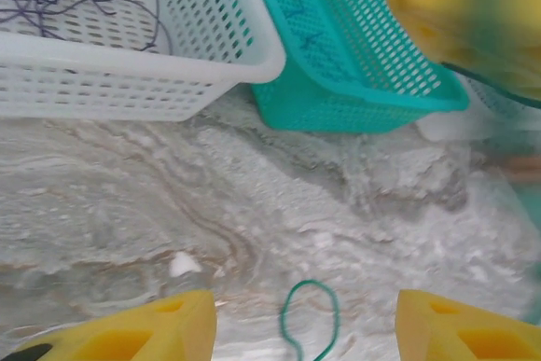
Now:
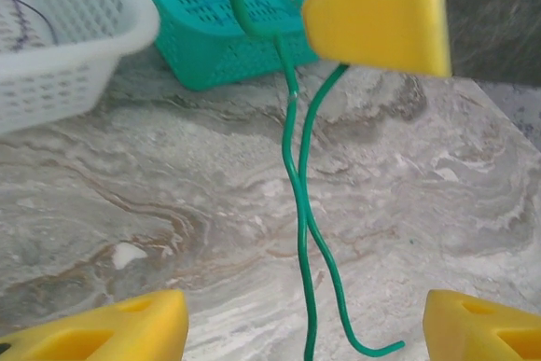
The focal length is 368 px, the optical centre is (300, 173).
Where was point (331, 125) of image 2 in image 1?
[382, 196]
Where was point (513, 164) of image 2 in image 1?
[539, 281]
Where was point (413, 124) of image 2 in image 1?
[454, 216]
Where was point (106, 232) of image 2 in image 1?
[171, 237]
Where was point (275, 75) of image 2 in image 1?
[342, 135]
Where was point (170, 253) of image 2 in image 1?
[222, 274]
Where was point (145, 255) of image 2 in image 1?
[200, 270]
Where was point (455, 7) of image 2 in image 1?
moved
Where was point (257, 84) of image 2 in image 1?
[326, 139]
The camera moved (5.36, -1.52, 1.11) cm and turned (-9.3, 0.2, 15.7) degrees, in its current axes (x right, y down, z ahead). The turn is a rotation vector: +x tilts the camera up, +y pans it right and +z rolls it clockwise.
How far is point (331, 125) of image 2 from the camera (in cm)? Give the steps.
Same point in image 1: (382, 196)
Lens distortion: small
With the camera's turn undone = (382, 196) rotated by (9.3, -0.2, -15.7) degrees = (376, 114)
Parallax in x = 376 - 331 = 45 px
Pixels from centre = 376 - 300 = 76 px
Depth = (focal length * move right - pixels from centre * move ahead) / parallax = (368 * 5.36 - 76 * 1.11) / 45 = (1972.48 - 84.36) / 45 = 1888.12 / 45 = 42.0 cm
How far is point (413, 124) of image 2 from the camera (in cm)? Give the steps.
Same point in image 1: (454, 216)
Lens distortion: small
With the camera's turn undone = (454, 216) rotated by (9.3, -0.2, -15.7) degrees = (451, 114)
Parallax in x = 451 - 413 = 38 px
Pixels from centre = 451 - 300 = 151 px
Depth = (focal length * move right - pixels from centre * move ahead) / parallax = (368 * 5.36 - 151 * 1.11) / 38 = (1972.48 - 167.61) / 38 = 1804.87 / 38 = 47.5 cm
